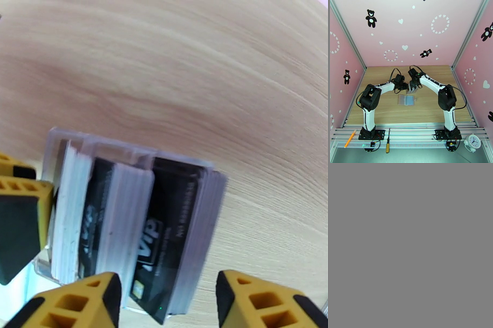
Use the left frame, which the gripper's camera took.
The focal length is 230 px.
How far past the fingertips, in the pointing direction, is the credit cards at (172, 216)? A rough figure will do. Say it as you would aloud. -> three centimetres
